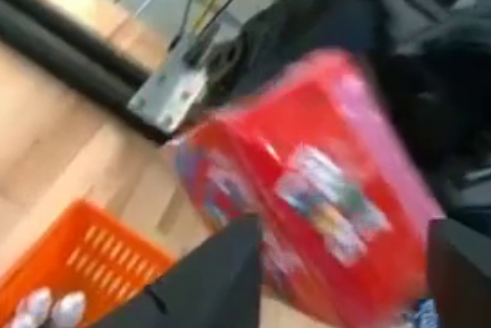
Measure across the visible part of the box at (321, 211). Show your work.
True size: about 7.0 cm
Edges: (254, 99), (388, 324)
Size in pixels = sqrt((388 - 254)^2 + (324 - 99)^2) = 262 px
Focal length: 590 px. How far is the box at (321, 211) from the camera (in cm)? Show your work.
Depth = focal length * true size / size in pixels = 590 * 7.0 / 262 = 15.8 cm
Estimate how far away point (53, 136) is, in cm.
49.8
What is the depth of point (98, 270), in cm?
41.2
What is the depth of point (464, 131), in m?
0.236
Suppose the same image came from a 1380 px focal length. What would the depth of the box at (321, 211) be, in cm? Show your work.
Depth = focal length * true size / size in pixels = 1380 * 7.0 / 262 = 36.9 cm
